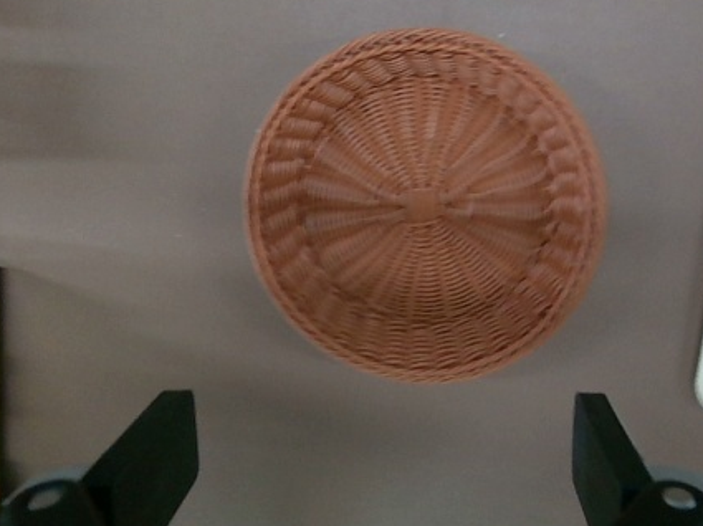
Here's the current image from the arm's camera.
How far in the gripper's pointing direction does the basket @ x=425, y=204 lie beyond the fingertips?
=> 39.8 centimetres
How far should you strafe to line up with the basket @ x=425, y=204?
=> 0.4 centimetres to the right
